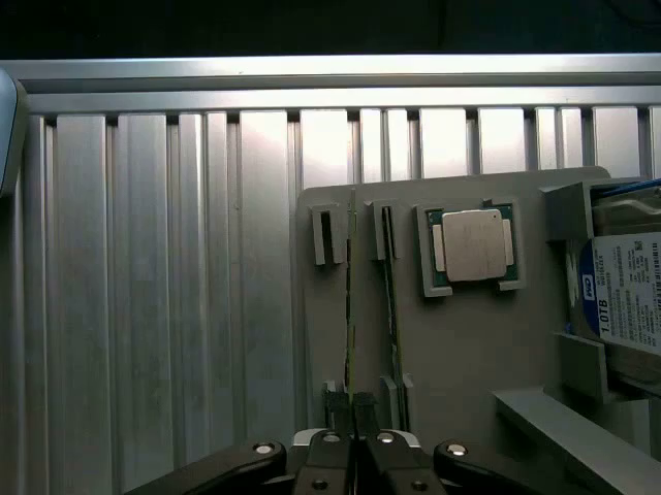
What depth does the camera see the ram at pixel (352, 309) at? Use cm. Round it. Looks like 24 cm.
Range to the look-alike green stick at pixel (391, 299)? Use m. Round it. Estimated at 0.25 m.
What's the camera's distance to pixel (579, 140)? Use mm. Maybe 261 mm.
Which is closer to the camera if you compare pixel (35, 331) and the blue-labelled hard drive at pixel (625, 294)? Should be the blue-labelled hard drive at pixel (625, 294).
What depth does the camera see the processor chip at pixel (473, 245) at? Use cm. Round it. Around 24 cm.
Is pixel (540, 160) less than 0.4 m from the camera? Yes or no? yes
